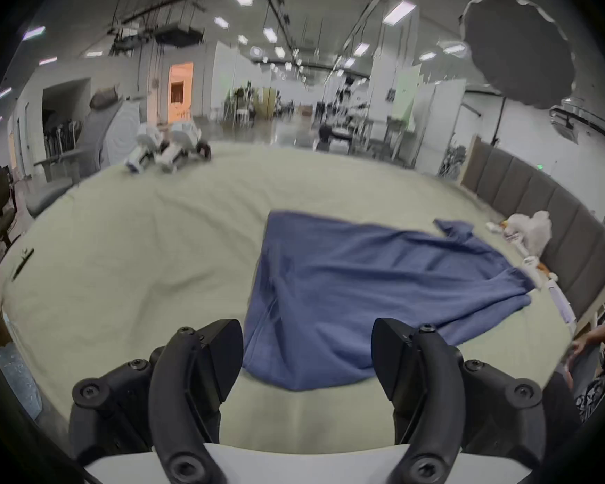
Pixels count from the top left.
How far does point x=309, y=187 lie from the point of view of this shot? Use a full sentence. Answer: The distance from the camera to point x=309, y=187 is 53.1 cm.
Figure out whether point x=471, y=180 or point x=468, y=296 is nearer the camera. Use a full sentence. Answer: Between point x=471, y=180 and point x=468, y=296, the nearer to the camera turns out to be point x=468, y=296.
How far is point x=378, y=252 from me, looking through this camera? Use a full sentence. Answer: From the lens, point x=378, y=252 is about 32.7 cm away.
Depth of point x=340, y=141 from the viewer? Use a full sentence. Answer: From where the picture was taken, point x=340, y=141 is about 322.0 cm away.
From the camera, how far is point x=269, y=376? Use a full sentence. Answer: By my estimate, point x=269, y=376 is 16.2 cm from the camera.
Need depth of point x=335, y=284 from the camera. Use a full sentence. Answer: The depth of point x=335, y=284 is 26.5 cm.
